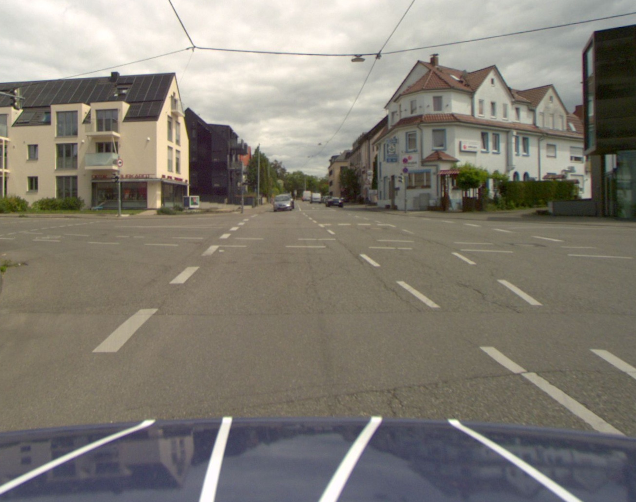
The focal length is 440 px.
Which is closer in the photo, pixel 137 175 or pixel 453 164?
pixel 137 175

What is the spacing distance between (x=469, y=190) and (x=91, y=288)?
3225 centimetres

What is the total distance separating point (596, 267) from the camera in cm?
1040

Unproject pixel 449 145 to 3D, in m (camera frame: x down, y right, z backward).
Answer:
(-8.92, 10.39, -38.78)

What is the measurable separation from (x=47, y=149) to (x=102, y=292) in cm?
3366

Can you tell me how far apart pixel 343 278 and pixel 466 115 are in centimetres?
3582

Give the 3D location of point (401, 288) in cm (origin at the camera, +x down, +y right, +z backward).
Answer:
(57, 122, -763)

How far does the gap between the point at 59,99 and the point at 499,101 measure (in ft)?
130

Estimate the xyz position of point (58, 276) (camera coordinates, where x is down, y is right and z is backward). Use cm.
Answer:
(55, -512, -797)

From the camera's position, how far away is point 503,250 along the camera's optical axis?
41.7 feet

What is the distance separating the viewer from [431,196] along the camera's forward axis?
3865 cm

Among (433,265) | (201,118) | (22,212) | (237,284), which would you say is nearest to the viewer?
(237,284)

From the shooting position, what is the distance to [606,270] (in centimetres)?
1010

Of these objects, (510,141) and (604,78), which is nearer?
(604,78)

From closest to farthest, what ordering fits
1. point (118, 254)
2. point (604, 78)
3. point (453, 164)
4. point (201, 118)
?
1. point (118, 254)
2. point (604, 78)
3. point (453, 164)
4. point (201, 118)

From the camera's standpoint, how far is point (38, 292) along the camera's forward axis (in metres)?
6.84

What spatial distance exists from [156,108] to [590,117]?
96.9 ft

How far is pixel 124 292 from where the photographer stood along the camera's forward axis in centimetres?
696

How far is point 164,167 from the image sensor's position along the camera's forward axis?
35089 millimetres

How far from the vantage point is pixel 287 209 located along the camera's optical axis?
40126 millimetres

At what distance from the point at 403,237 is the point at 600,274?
21.4 feet

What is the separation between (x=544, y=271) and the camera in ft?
31.5

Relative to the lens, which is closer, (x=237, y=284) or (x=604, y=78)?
(x=237, y=284)
